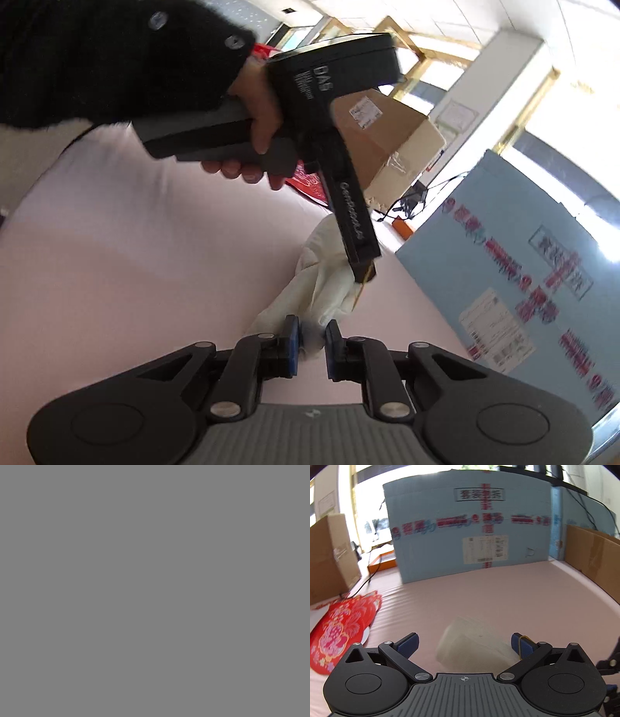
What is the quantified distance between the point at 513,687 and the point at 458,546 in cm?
36.1

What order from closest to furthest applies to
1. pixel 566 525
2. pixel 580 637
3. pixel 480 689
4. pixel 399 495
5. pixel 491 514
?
pixel 480 689 → pixel 580 637 → pixel 399 495 → pixel 491 514 → pixel 566 525

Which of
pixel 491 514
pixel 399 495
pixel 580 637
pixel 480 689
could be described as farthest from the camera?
pixel 491 514

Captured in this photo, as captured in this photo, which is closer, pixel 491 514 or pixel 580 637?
pixel 580 637

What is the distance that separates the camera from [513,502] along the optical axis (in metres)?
0.32

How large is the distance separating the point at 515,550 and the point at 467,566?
0.15 meters

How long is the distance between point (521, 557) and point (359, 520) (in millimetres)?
2557

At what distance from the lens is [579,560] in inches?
14.12

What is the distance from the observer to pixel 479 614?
10.02 inches

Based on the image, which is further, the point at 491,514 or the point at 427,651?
the point at 491,514

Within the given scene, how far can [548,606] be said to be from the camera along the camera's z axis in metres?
0.25

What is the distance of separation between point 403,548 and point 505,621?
0.29m

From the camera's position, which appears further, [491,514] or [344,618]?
[491,514]

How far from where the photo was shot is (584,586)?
29.9cm

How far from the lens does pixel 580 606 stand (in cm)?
23.8

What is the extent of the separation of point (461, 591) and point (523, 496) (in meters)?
0.32

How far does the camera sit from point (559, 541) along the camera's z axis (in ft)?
1.35

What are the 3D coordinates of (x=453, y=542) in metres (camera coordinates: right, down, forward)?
(-0.029, -0.146, 0.355)

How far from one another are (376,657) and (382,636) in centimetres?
16.6

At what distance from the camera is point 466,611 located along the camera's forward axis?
264 mm

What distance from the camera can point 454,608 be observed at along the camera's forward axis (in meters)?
0.27

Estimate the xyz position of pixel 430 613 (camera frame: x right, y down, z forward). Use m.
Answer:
(-0.065, 0.027, 0.267)

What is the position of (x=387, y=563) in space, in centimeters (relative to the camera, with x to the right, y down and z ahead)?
(-30.9, -14.3, 50.2)
